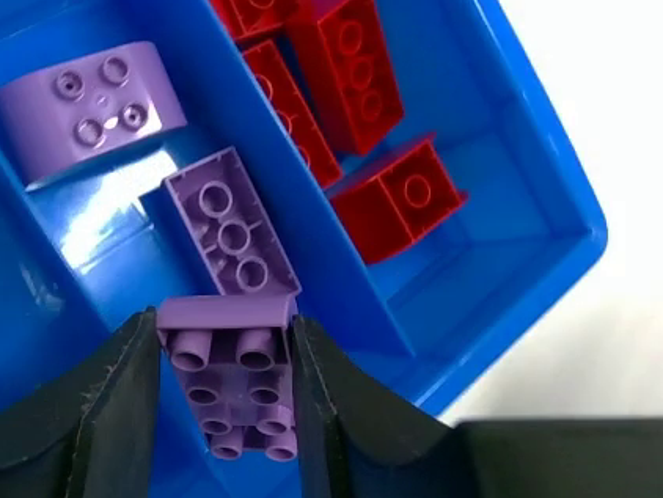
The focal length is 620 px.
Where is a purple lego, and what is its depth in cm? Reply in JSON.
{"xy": [88, 106], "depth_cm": 20.0}
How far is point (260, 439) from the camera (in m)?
0.167
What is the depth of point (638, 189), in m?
0.366
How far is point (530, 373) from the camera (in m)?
0.324
